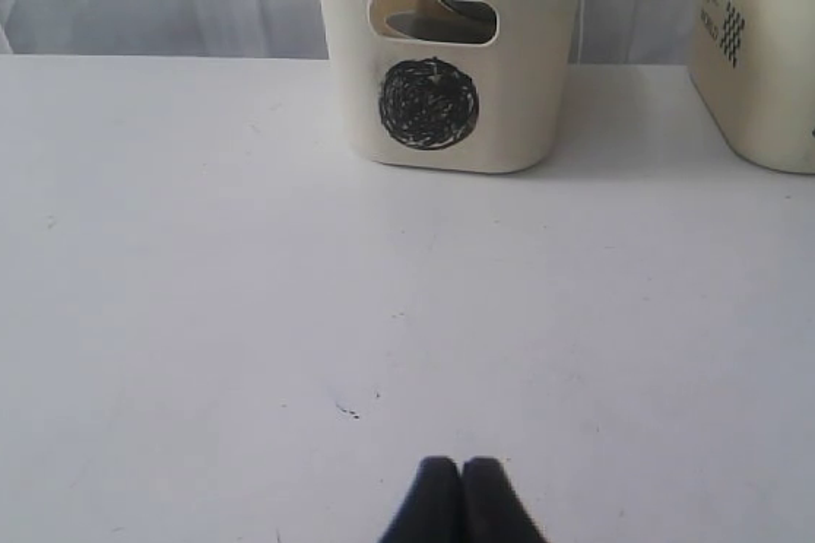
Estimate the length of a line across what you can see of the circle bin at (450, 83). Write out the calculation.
True size: about 14.9 cm
Opposite edges: (338, 86), (563, 86)
Apparent size = 563 - 338 = 225 px
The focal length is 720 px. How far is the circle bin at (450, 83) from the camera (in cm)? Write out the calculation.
Distance from the camera = focal length * true size / apparent size = 720 * 14.9 / 225 = 47.7 cm
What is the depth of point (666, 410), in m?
0.334
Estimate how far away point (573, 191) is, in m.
0.494
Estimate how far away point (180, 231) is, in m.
0.447
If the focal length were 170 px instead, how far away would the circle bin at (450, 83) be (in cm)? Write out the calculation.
Distance from the camera = focal length * true size / apparent size = 170 * 14.9 / 225 = 11.3 cm
